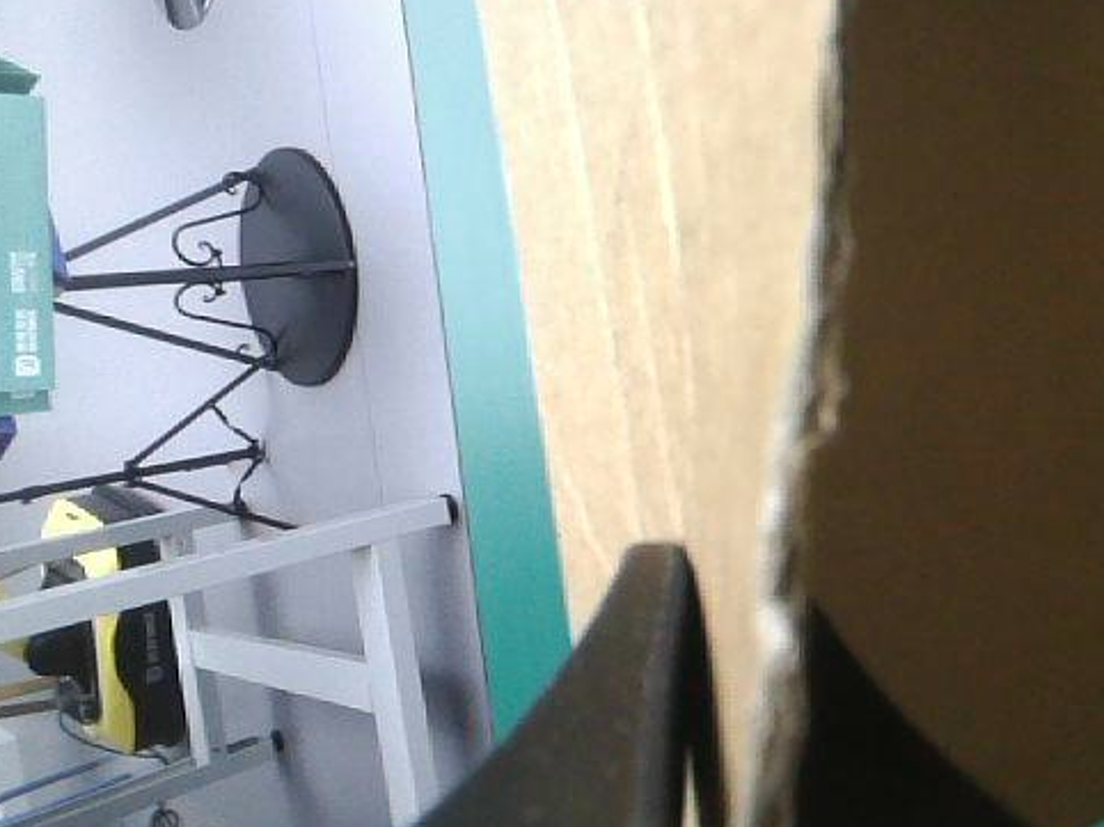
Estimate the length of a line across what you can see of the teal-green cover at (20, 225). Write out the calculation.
True size ≈ 45.6 cm
Endpoints: (20, 69), (20, 413)
Apparent size = 413 − 69 = 344 px
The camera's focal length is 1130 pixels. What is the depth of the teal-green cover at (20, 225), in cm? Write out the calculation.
Distance from the camera = focal length × true size / apparent size = 1130 × 45.6 / 344 = 149.8 cm
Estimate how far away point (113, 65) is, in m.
2.350
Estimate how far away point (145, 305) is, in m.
2.258
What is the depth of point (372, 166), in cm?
177.3
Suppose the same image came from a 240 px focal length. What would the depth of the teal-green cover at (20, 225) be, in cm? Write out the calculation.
Distance from the camera = focal length × true size / apparent size = 240 × 45.6 / 344 = 31.8 cm
